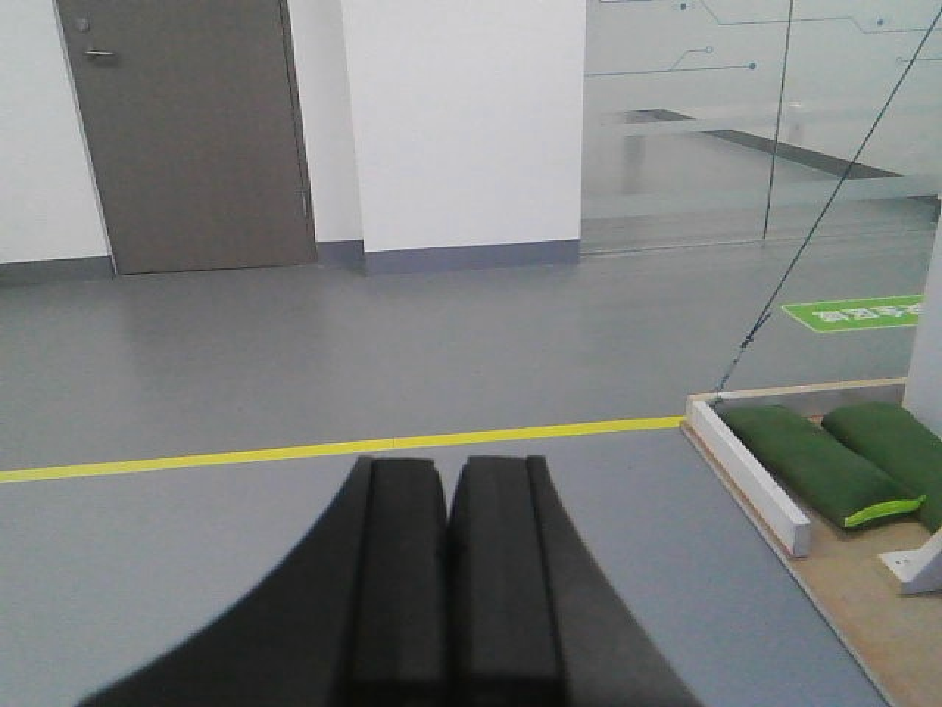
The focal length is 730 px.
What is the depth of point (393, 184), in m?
3.046
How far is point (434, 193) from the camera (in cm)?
307.3
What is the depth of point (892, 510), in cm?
145.2
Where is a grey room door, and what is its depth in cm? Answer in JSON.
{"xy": [184, 133], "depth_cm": 314.0}
